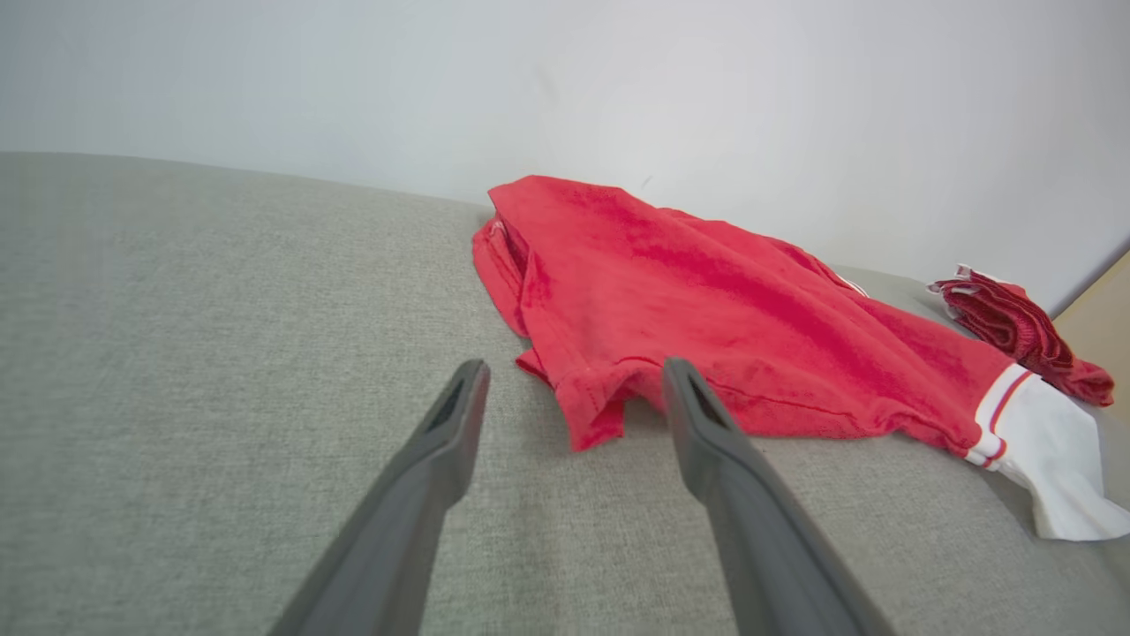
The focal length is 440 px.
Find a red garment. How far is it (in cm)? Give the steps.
Position in the image: (629, 283)
Edge pixels: (483, 282), (977, 442)
Size in the image = sqrt((977 - 483)^2 + (442 - 282)^2) = 519 px
Real size: about 29.1 cm
Depth = focal length * real size / size in the image = 440 * 29.1 / 519 = 24.7 cm
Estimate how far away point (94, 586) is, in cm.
10.5
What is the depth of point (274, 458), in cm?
14.4
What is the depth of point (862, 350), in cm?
26.0
